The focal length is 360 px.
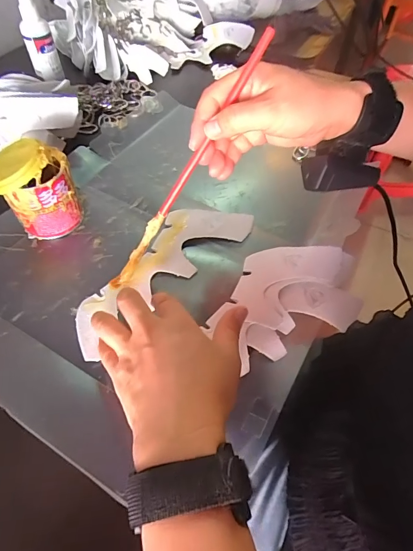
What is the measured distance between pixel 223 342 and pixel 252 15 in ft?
2.304

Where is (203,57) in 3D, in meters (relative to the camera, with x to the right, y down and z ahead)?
(-0.005, -0.384, 0.627)

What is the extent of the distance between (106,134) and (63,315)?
0.262 metres

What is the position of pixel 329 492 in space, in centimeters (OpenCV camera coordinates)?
(10.4, 18.3, 31.4)

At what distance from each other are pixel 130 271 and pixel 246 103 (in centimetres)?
18.1

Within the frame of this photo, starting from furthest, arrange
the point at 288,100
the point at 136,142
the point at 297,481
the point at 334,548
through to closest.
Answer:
the point at 136,142 > the point at 297,481 > the point at 334,548 > the point at 288,100

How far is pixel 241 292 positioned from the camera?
0.344m

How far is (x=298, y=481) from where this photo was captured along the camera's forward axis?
340 mm

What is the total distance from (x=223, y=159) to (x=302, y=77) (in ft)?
0.293

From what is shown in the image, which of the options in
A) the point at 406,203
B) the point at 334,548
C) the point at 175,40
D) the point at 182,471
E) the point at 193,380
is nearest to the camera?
the point at 182,471

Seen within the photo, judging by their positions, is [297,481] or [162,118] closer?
[297,481]

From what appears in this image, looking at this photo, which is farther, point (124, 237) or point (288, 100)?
point (124, 237)

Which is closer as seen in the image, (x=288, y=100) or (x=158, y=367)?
(x=158, y=367)

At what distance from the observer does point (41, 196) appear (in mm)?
345

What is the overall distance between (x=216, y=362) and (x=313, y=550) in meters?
0.206

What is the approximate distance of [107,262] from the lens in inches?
14.72

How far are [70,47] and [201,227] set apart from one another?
17.33 inches

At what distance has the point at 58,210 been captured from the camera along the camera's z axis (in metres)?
0.368

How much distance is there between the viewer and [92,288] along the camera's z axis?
35.8cm

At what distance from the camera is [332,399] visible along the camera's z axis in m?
0.340

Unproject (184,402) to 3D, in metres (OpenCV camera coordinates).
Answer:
(-0.012, 0.071, 0.208)

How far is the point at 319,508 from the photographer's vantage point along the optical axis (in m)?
0.316

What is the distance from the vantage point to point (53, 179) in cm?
34.1
